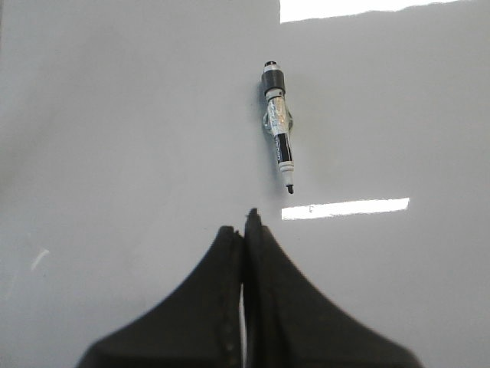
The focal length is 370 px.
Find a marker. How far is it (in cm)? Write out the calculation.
Location: (278, 119)
Endpoints: (275, 63), (279, 170)
Size in pixels = sqrt((279 - 275)^2 + (170 - 63)^2) = 107 px
True size ≈ 11.1 cm
Distance from the camera = focal length * true size / size in pixels = 370 * 11.1 / 107 = 38.4 cm
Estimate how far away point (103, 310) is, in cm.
36.0
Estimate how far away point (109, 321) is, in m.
0.358
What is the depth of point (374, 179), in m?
0.376
